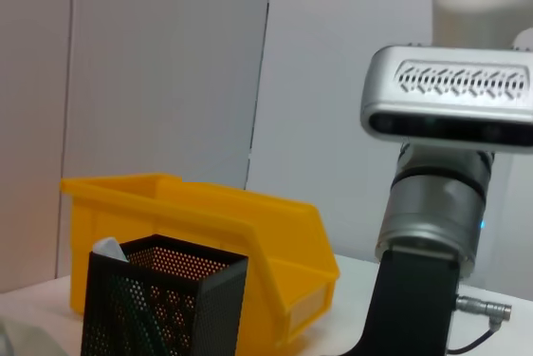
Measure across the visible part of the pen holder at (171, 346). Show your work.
Real size: about 9.6 cm
Edges: (82, 335), (234, 354)
Size in the image = sqrt((234 - 82)^2 + (354 - 335)^2) = 153 px
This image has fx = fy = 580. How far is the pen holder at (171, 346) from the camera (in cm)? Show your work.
Distance from the camera = focal length * real size / size in the image = 580 * 9.6 / 153 = 36.4 cm
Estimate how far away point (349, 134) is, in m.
0.887
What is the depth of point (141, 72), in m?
0.663
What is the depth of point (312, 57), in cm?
89.0
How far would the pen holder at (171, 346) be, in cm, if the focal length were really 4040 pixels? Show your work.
Distance from the camera = focal length * real size / size in the image = 4040 * 9.6 / 153 = 253.5 cm
